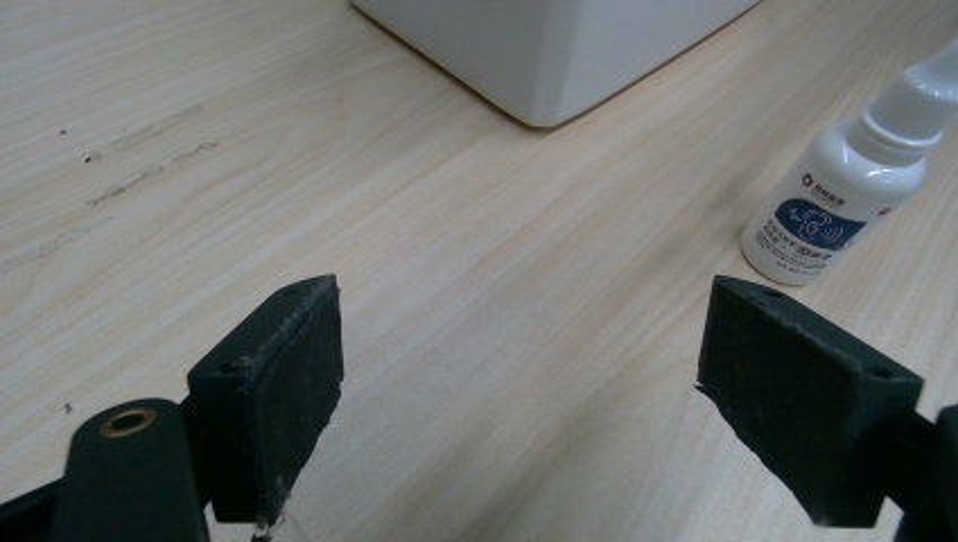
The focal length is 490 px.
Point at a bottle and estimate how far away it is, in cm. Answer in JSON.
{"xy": [841, 193], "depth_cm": 13.9}
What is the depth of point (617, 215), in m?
0.19
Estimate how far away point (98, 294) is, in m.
0.16
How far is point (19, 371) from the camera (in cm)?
14.9
